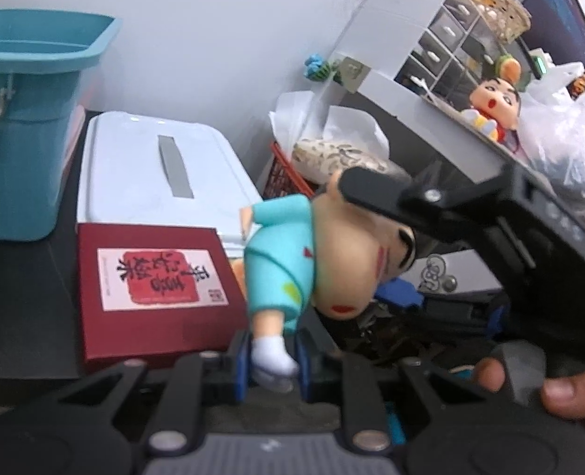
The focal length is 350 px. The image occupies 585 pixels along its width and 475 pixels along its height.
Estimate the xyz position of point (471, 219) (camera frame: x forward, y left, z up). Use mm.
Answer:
(119, -68, 8)

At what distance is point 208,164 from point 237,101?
0.185 m

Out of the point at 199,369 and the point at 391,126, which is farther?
the point at 391,126

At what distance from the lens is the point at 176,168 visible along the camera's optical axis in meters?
0.357

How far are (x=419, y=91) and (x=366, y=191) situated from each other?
1.253ft

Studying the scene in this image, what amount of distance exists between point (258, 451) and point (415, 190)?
109 millimetres

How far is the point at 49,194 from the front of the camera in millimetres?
207

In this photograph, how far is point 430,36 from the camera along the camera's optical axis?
386mm

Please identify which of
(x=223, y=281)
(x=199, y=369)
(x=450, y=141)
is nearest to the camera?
(x=199, y=369)

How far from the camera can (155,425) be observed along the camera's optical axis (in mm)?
59

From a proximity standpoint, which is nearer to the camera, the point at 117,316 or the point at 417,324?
the point at 117,316

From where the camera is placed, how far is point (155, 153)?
367mm

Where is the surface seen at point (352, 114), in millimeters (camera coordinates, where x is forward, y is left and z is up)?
(433, -81, 163)

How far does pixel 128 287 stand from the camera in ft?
0.618

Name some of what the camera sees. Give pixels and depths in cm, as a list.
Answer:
- figurine [296,255]: 14.3 cm
- red box [154,286]: 19.8 cm

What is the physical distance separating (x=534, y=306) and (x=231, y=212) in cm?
27.6

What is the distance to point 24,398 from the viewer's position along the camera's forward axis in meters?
0.154

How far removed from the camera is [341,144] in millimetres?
432
